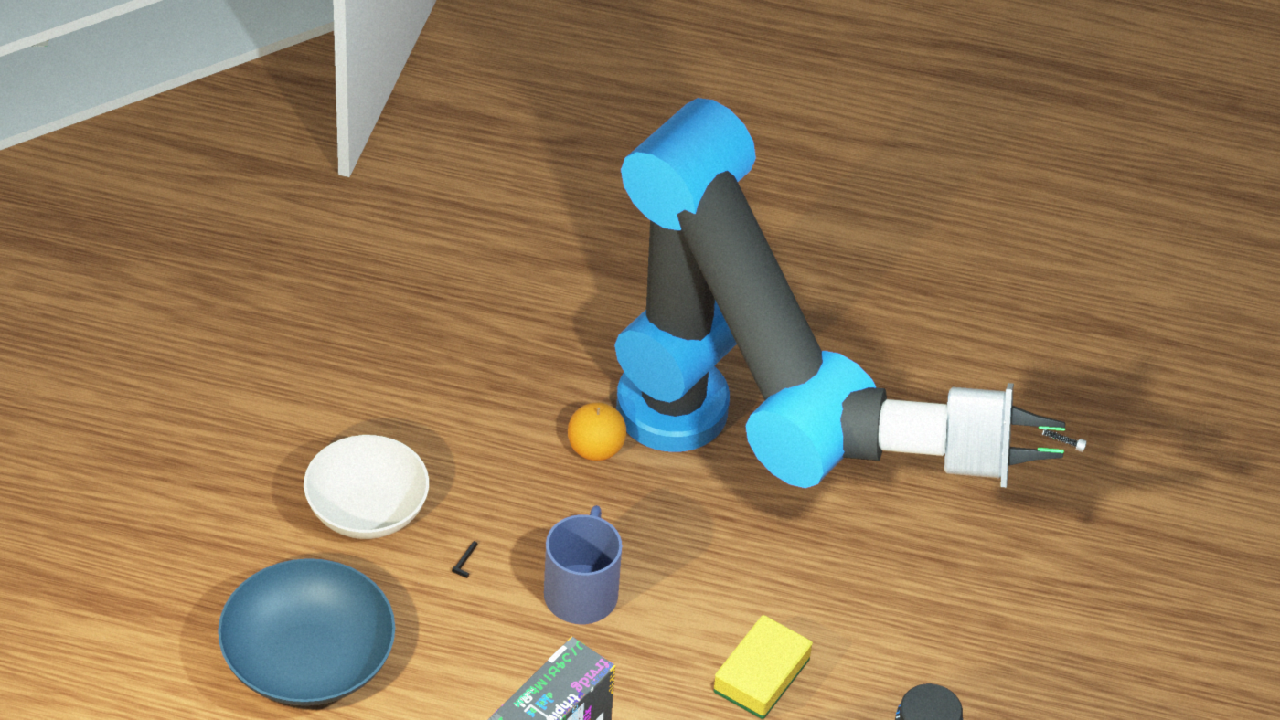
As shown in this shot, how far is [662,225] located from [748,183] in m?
0.559

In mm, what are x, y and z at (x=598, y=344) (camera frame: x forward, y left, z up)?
(3744, 49, 18)

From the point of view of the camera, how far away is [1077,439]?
12.095 feet

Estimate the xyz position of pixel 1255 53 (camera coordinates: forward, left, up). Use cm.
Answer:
(412.6, -79.3, 39.5)

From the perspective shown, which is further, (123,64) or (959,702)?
(123,64)

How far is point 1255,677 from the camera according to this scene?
11.410 ft

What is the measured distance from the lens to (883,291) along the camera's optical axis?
3821 millimetres

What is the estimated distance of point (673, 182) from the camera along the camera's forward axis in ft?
10.918

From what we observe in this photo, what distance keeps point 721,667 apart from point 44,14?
1.164m

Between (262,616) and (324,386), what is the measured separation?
341mm

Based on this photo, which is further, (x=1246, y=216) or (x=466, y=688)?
(x=1246, y=216)

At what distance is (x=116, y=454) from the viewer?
141.75 inches

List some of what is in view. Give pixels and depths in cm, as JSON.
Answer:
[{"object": "hex key", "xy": [464, 559], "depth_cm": 352.1}]

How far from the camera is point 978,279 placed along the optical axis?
3843 millimetres

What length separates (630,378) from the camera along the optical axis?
3.599 meters

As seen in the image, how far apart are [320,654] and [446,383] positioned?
1.341 feet

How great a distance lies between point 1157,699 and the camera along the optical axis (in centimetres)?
345.2

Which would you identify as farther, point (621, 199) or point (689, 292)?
point (621, 199)
